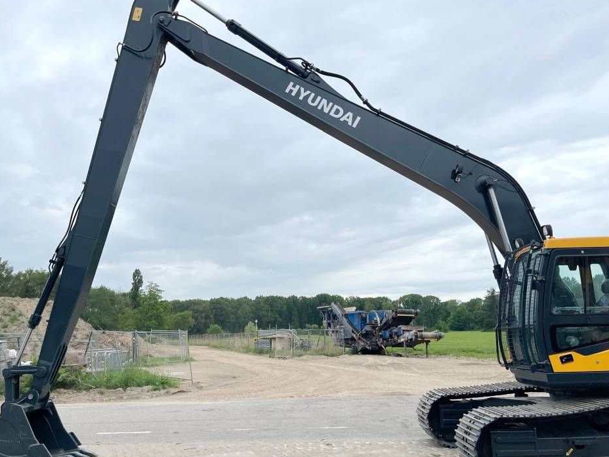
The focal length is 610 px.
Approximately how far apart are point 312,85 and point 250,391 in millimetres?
12545

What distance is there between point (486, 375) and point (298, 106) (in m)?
16.7

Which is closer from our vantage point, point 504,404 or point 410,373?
point 504,404

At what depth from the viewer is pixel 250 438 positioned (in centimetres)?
1007

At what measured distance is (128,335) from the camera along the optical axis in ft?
98.5

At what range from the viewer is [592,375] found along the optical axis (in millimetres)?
7229

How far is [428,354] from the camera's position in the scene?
34922 millimetres

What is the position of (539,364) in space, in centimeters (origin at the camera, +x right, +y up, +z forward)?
(278, -161, 729)

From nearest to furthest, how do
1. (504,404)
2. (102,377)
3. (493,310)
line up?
(504,404) → (493,310) → (102,377)

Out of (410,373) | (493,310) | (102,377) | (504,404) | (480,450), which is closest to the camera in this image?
(480,450)

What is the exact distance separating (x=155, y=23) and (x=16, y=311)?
32.7m

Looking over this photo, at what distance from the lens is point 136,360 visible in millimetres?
23937

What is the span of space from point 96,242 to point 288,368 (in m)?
20.5

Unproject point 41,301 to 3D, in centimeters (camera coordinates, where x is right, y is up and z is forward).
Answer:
(-369, -102, 862)

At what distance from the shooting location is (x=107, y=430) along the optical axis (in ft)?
37.0

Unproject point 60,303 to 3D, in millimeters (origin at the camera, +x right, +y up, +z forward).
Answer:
(-3370, -1038, 8502)

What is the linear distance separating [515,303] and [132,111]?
5963 mm

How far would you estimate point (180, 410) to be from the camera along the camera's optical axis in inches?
556

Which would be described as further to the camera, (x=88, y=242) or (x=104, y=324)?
(x=104, y=324)

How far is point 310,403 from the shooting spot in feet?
49.0

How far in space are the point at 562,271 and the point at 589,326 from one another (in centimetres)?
71

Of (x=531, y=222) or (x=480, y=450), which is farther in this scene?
(x=531, y=222)

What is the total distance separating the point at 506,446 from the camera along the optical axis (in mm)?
6827
